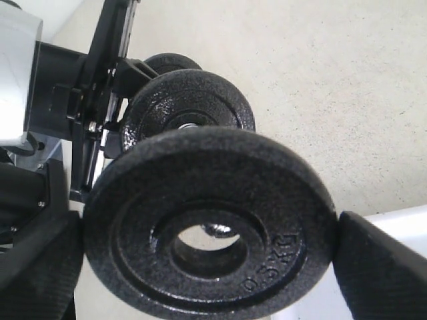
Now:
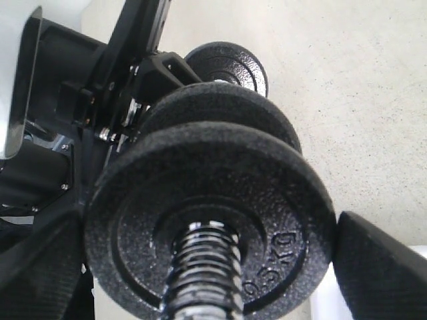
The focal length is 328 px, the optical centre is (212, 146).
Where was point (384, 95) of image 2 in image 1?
[320, 91]
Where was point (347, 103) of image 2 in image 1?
[290, 101]
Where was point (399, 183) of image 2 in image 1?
[336, 167]
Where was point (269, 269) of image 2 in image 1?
moved
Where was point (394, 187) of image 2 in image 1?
[332, 171]
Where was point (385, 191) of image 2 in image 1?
[325, 175]
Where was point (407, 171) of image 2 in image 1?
[342, 155]
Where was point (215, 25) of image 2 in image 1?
[175, 40]
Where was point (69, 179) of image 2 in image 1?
[46, 196]
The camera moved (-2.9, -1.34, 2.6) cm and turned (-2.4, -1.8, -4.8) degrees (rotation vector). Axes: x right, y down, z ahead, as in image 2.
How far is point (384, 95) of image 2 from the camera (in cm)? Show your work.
In image 1: (320, 91)
Lens distortion: small
With the camera's turn undone = (320, 91) rotated by (2.4, 1.8, 4.8) degrees = (337, 86)
Parallax in x = 337 − 384 = -47 px
Pixels from centre = 337 − 212 = 125 px
Depth = (focal length × move right − pixels from centre × move ahead) ÷ parallax = (328 × (-2.9) − 125 × 2.6) ÷ (-47) = (-951.2 − 325) ÷ (-47) = -1276.2 ÷ (-47) = 27.2 cm
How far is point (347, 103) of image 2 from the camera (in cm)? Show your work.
In image 1: (290, 101)
Lens distortion: small
With the camera's turn undone = (290, 101) rotated by (2.4, 1.8, 4.8) degrees = (306, 94)
Parallax in x = 306 − 347 = -41 px
Pixels from centre = 306 − 212 = 94 px
Depth = (focal length × move right − pixels from centre × move ahead) ÷ parallax = (328 × (-2.9) − 94 × 2.6) ÷ (-41) = (-951.2 − 244.4) ÷ (-41) = -1195.6 ÷ (-41) = 29.2 cm
